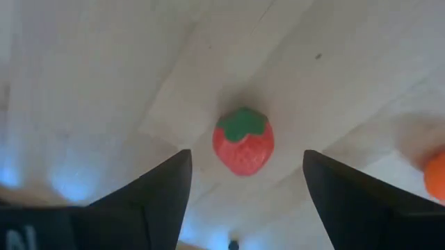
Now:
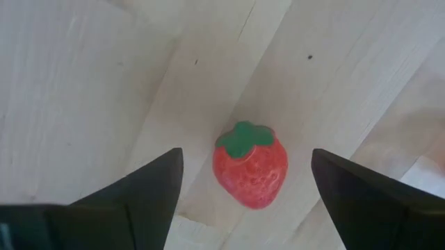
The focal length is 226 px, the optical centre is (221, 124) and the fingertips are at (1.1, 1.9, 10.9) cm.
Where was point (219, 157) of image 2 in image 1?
[218, 135]
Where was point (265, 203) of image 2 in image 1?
[250, 174]
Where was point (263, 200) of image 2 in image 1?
[249, 172]
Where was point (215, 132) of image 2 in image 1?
[219, 109]
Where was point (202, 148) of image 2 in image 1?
[205, 118]
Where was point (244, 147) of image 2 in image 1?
[238, 133]
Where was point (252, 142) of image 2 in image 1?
[246, 130]
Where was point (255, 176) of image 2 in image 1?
[244, 156]
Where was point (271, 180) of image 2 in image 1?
[257, 161]
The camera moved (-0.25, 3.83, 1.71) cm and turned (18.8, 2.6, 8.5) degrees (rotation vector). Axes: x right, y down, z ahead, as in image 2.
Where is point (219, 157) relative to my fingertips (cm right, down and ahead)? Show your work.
In image 1: (218, 135)
Lens distortion: small
Without the rotation = (218, 135) rotated by (-18.8, -2.6, -8.5) degrees = (215, 214)
Shift in y = 214 - 157 = 57 px
Pixels from centre = 214 - 124 = 90 px
Depth = (focal length * move down - pixels from centre * move ahead) / shift = (226 * 3.83 - 90 * 1.71) / 57 = (865.58 - 153.9) / 57 = 711.68 / 57 = 12.5 cm
Right of the camera = (x - centre x) * depth / focal length = (219 - 221) * 12.5 / 226 = -0.1 cm
Down from the camera = (y - centre y) * depth / focal length = (157 - 124) * 12.5 / 226 = 1.8 cm
From the fingertips = (right, down, depth) - fingertips = (-0.1, 1.8, 12.5) - (1.1, 1.9, 10.9) = (-1.2, -0.1, 1.6) cm
If I closed now, would that point be between the fingertips? maybe
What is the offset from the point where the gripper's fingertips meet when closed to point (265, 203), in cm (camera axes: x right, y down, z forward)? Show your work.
In image 1: (250, 174)
Lens distortion: small
Without the rotation = (250, 174) rotated by (-18.8, -2.6, -8.5) degrees = (257, 255)
Shift in y = 255 - 203 = 52 px
Pixels from centre = 255 - 124 = 131 px
Depth = (focal length * move down - pixels from centre * move ahead) / shift = (226 * 3.83 - 131 * 1.71) / 52 = (865.58 - 224.01) / 52 = 641.57 / 52 = 12.3 cm
Right of the camera = (x - centre x) * depth / focal length = (265 - 221) * 12.3 / 226 = 2.4 cm
Down from the camera = (y - centre y) * depth / focal length = (203 - 124) * 12.3 / 226 = 4.3 cm
From the fingertips = (right, down, depth) - fingertips = (2.4, 4.3, 12.3) - (1.1, 1.9, 10.9) = (1.3, 2.4, 1.4) cm
If I closed now, would that point be between the fingertips? no
